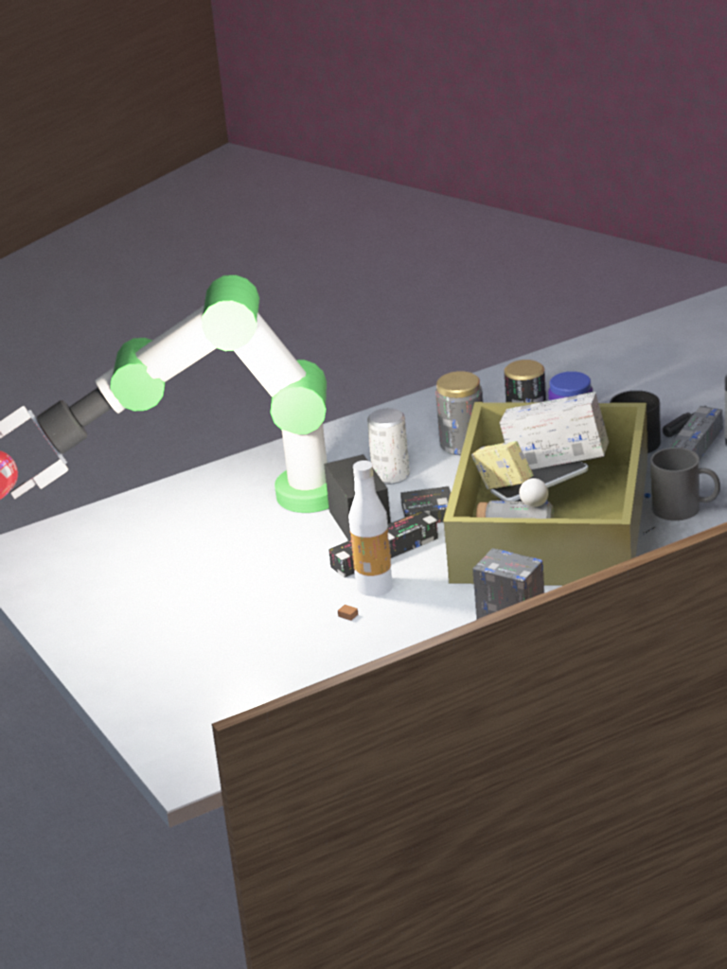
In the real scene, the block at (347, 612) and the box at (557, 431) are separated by 0.51 m, point to point.
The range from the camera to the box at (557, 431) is 3.95 m.
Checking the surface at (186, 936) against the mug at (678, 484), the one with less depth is the mug at (678, 484).
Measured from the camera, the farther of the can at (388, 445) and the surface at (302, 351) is the surface at (302, 351).
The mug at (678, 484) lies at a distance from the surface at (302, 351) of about 2.88 m.
